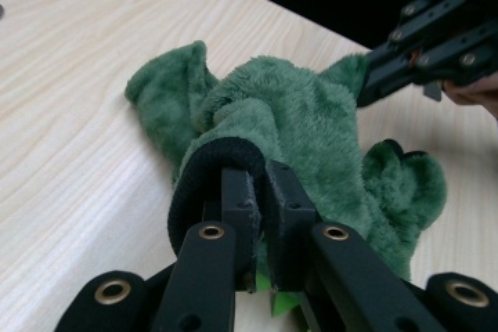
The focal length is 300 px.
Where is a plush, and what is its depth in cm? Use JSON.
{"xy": [274, 114], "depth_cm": 13.7}
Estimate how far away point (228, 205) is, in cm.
7.6
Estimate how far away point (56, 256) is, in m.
0.176
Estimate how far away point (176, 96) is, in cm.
21.7
